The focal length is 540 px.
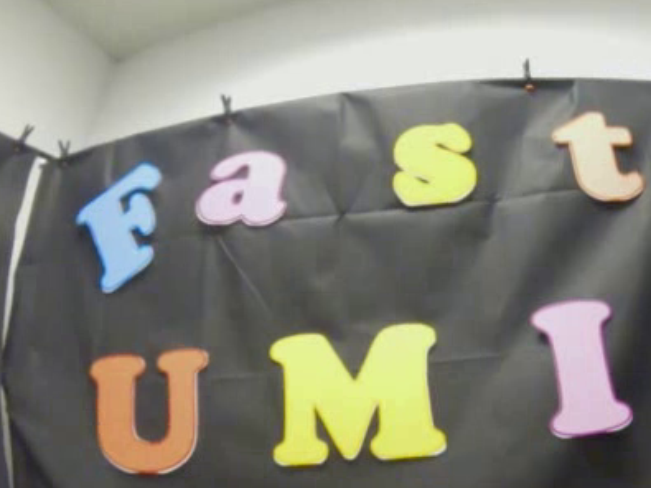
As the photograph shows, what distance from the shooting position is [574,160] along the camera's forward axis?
3.916 feet

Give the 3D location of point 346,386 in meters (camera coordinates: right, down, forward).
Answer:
(0.040, 0.334, 1.068)

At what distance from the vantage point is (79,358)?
4.228 feet

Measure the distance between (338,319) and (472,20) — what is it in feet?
4.256

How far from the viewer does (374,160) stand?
4.410 ft

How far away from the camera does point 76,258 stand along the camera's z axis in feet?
4.772

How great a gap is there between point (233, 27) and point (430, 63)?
3.246ft

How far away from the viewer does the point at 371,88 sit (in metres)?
1.526

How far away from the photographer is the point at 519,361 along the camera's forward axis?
0.985 meters

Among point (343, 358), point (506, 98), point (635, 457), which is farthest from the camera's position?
point (506, 98)

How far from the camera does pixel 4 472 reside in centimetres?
111.6

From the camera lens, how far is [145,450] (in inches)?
43.78

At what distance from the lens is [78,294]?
139.6cm

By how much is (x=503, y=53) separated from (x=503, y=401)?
1209 millimetres

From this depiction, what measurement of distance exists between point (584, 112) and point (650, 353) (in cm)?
75.6

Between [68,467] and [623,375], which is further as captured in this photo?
[68,467]

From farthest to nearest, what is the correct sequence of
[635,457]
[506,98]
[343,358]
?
[506,98] → [343,358] → [635,457]

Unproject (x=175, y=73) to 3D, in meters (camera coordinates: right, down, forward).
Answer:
(-0.628, -0.803, 2.000)

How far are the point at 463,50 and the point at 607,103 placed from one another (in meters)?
0.510

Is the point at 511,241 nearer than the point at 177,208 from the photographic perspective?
Yes

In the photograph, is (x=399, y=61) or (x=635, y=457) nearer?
(x=635, y=457)

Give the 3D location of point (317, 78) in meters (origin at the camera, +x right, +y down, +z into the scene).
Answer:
(-0.052, -0.614, 1.660)

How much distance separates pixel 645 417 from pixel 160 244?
4.106ft
